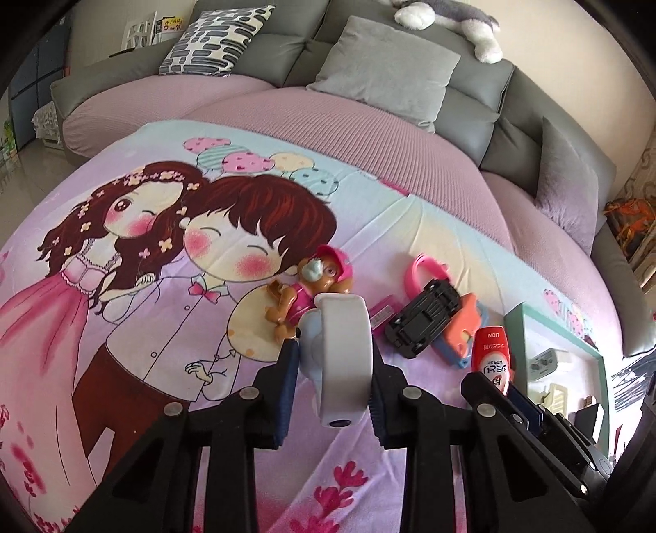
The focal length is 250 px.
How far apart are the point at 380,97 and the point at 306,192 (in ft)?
1.834

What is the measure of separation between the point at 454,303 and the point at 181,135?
412 millimetres

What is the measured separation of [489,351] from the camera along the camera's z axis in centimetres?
13.0

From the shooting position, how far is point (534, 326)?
0.751 feet

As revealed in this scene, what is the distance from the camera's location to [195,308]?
16.3 centimetres

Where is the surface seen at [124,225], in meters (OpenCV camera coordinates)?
(-0.190, -0.054, 0.175)

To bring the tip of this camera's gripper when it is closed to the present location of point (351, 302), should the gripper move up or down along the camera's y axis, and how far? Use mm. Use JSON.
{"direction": "up", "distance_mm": 26}

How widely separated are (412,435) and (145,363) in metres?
0.159

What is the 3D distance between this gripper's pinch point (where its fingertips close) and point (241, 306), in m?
0.078

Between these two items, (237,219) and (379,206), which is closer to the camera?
(237,219)

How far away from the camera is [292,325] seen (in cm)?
15.8

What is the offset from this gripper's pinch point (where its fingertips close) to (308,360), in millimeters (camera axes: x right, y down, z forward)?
(-8, 1, -19)

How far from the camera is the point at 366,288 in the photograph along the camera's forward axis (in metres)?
0.209

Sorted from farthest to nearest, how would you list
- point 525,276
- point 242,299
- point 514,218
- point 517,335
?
point 514,218 → point 525,276 → point 517,335 → point 242,299

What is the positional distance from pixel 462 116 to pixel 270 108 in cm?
64.9

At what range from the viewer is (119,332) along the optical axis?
0.132 m

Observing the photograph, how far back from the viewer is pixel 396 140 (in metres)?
0.467

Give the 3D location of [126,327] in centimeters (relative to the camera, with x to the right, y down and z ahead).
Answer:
(-14.2, 3.2, 13.6)

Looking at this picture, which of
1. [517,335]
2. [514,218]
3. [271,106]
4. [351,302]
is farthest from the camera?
[514,218]

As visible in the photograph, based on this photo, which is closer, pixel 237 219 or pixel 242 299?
pixel 242 299

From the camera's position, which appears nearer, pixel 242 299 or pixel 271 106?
pixel 242 299

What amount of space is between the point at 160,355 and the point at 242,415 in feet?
0.355

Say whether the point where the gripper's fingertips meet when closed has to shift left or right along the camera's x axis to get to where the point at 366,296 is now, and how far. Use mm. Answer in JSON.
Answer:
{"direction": "right", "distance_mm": 33}

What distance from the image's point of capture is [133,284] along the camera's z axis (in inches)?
6.09

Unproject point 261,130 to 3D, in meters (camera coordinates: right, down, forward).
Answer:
(-0.113, -0.263, 0.369)

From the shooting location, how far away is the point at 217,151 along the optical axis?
26.8cm

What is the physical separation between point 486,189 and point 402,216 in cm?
41.9
